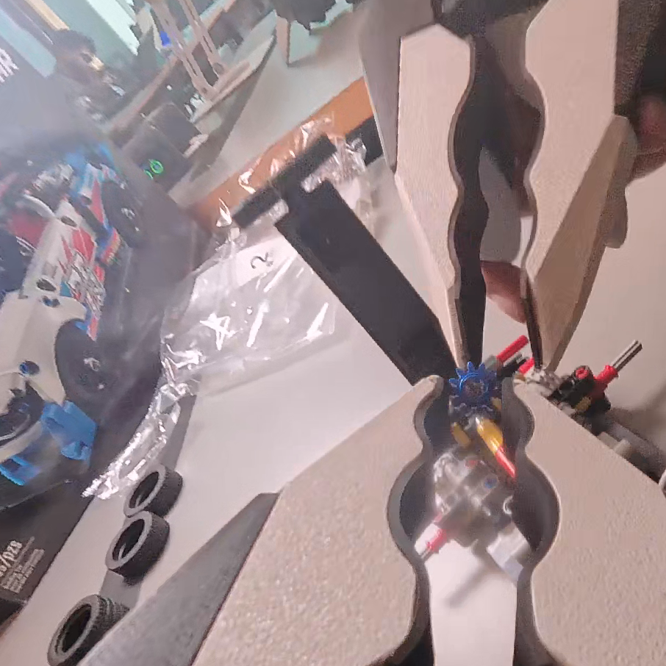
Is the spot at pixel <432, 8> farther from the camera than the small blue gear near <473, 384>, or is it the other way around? The spot at pixel <432, 8>.
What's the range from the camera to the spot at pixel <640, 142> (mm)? 161 millimeters.
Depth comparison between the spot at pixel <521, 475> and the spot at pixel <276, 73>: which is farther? The spot at pixel <276, 73>.
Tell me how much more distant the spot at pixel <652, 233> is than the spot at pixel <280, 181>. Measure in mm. 88 millimeters.
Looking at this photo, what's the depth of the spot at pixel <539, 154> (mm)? 157 millimeters.
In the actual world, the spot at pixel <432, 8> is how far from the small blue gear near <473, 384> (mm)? 113 millimeters.
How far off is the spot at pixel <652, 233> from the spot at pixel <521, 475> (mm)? 243 millimeters.
